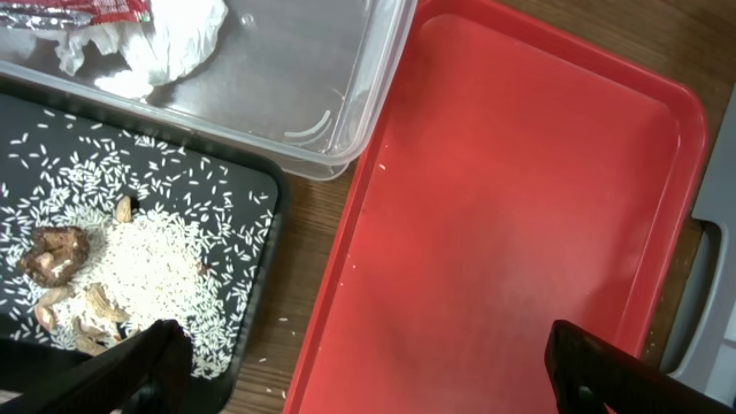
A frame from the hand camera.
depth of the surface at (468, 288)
319 millimetres or so.
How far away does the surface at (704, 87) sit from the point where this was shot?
Looks like 351 millimetres.
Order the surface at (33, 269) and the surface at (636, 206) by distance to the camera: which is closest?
The nearer one is the surface at (33, 269).
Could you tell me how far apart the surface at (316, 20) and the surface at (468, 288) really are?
Around 248 millimetres.
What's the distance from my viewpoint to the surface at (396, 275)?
The camera is 307 millimetres from the surface at (396, 275).
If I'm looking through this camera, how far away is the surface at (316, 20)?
It's about 282 millimetres away.
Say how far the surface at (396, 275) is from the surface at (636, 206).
Approximately 236 millimetres.
